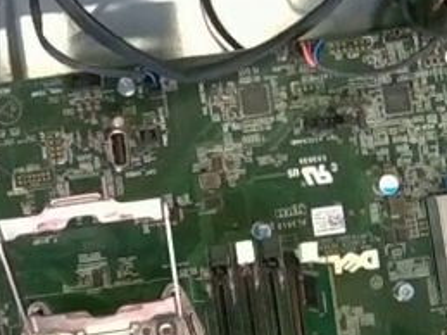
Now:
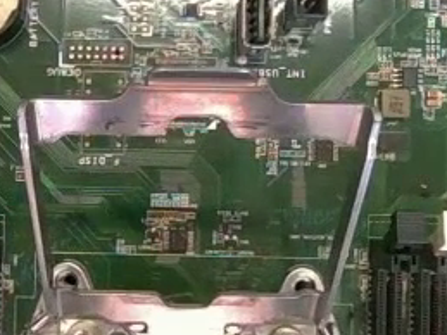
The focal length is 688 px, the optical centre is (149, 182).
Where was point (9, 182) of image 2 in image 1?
out of view
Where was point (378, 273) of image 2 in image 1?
[214, 280]
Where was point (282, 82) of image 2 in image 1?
[143, 179]
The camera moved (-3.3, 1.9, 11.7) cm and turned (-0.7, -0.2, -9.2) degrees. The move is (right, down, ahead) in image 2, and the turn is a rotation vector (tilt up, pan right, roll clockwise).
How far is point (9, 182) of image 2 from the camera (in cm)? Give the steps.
In image 1: out of view, so can't triangulate
Depth by eye ≈ 16.4 cm
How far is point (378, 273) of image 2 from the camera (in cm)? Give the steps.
In image 1: (214, 280)
Lens distortion: small
With the camera's turn undone = (214, 280) rotated by (0.7, 0.2, 9.2) degrees = (200, 281)
Parallax in x = 200 - 378 = -178 px
Pixels from centre = 200 - 149 = 51 px
Depth = (focal length * move right - pixels from centre * move ahead) / parallax = (688 * (-3.3) - 51 * 11.7) / (-178) = (-2270.4 - 596.7) / (-178) = -2867.1 / (-178) = 16.1 cm
